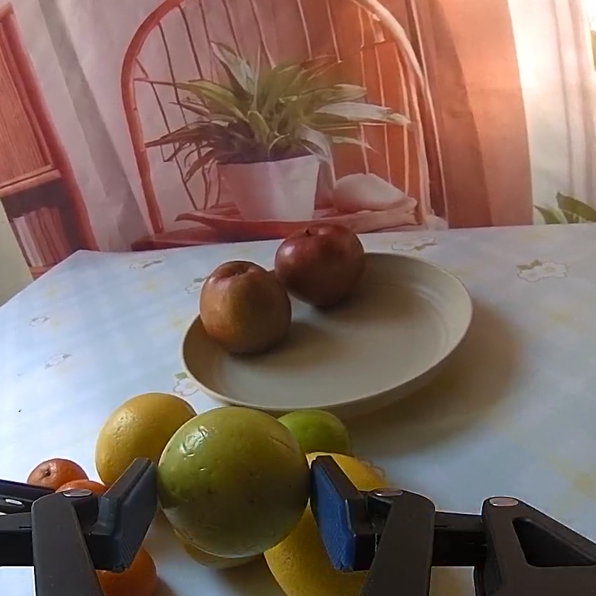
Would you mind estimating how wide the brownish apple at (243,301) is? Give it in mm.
63
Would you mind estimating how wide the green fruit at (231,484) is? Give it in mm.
40
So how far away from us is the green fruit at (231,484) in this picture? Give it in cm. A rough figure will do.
13
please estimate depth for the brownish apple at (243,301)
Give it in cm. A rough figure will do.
35
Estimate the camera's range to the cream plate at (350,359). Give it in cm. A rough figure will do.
33
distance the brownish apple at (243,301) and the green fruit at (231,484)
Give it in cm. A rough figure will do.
23
